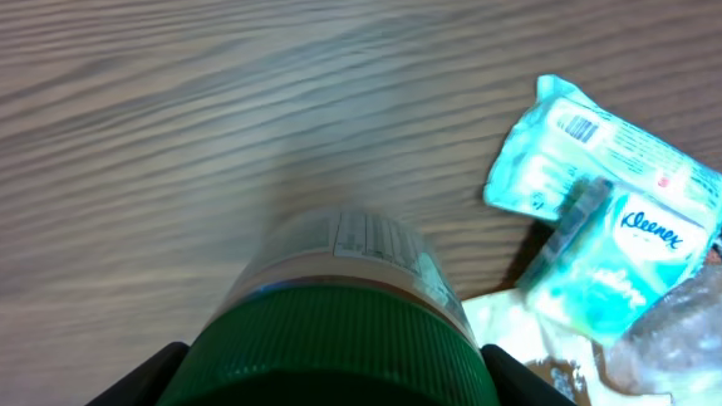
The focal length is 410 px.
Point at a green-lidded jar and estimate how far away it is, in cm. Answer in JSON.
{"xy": [334, 357], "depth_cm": 5.7}
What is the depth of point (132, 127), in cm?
22.5
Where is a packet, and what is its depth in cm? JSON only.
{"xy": [624, 249], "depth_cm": 19.0}
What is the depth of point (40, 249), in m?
0.229
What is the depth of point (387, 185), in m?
0.236
